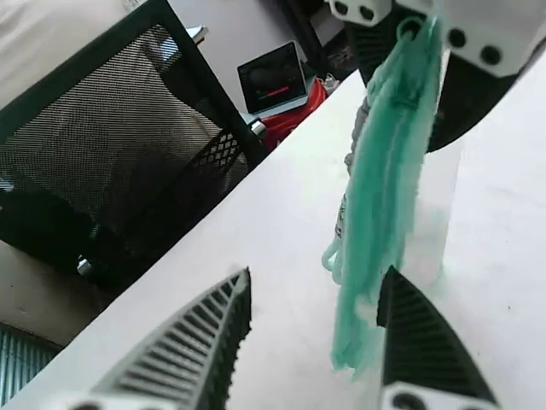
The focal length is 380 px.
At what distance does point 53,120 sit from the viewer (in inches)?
25.08

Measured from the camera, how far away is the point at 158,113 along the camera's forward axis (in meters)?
0.74

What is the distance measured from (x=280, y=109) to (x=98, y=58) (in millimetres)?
796

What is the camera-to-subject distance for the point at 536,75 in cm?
38.6

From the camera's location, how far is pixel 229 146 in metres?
0.82

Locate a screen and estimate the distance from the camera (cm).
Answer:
(274, 77), 136.7 cm

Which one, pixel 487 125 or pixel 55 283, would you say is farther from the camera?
pixel 55 283

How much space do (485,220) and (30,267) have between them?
1.28 meters

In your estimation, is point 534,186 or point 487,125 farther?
point 487,125

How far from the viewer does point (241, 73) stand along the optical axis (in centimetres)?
142.0

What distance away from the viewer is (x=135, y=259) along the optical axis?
814 millimetres

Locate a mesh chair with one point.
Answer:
[111, 146]

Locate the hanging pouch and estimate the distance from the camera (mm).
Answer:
(387, 187), 139 mm

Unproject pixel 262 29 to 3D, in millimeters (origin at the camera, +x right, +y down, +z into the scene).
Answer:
(-61, -1025, 2250)

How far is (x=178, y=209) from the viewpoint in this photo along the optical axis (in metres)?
0.81

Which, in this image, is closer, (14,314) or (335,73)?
(14,314)

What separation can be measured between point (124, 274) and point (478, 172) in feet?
2.33

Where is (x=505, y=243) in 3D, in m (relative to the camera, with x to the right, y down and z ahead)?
(0.172, 0.027, 0.286)

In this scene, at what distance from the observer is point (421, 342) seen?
9.4 cm

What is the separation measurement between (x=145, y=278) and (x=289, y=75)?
1.03 metres
